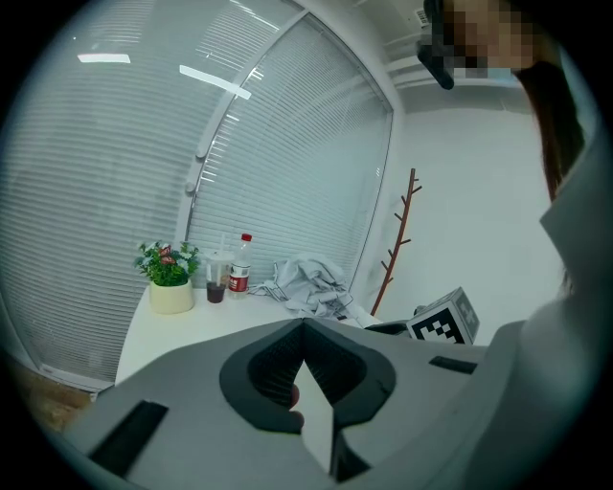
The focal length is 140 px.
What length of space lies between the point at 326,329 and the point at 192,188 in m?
0.495

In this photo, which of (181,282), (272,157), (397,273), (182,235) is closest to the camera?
(181,282)

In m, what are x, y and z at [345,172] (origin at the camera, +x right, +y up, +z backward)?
(0.222, 0.414, -0.761)

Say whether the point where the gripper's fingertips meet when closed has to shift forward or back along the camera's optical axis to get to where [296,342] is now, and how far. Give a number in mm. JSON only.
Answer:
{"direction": "back", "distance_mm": 19}

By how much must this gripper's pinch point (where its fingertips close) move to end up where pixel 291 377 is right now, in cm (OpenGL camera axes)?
(-1.9, -4.4, 2.7)

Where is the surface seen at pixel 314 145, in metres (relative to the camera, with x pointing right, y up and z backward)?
(0.038, 0.463, -0.597)

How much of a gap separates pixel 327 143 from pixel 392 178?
2.624 ft

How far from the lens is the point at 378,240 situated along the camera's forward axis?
3.852 ft

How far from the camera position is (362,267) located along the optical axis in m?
1.121

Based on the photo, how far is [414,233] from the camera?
1000mm

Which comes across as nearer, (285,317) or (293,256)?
(285,317)

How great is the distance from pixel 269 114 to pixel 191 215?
0.472 metres

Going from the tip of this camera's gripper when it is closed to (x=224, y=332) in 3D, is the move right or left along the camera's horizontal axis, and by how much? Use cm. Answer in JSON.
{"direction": "left", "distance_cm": 21.1}

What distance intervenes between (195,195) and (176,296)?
0.999 ft

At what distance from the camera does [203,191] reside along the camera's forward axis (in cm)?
39.2

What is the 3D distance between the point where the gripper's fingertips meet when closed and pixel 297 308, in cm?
40.2

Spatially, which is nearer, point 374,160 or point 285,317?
point 285,317

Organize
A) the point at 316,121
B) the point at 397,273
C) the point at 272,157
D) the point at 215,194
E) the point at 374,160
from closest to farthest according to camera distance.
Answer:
the point at 215,194 < the point at 272,157 < the point at 316,121 < the point at 374,160 < the point at 397,273

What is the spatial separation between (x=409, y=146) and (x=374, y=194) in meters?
0.729

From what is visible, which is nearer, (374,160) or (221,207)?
(221,207)

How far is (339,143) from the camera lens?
0.682 metres

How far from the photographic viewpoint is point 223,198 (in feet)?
1.436

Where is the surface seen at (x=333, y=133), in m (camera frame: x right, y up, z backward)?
(0.143, 0.586, -0.641)

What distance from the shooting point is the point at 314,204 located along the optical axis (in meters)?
0.684

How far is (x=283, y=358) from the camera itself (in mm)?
76

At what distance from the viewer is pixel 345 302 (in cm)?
48.4

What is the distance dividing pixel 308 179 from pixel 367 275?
3.158 feet
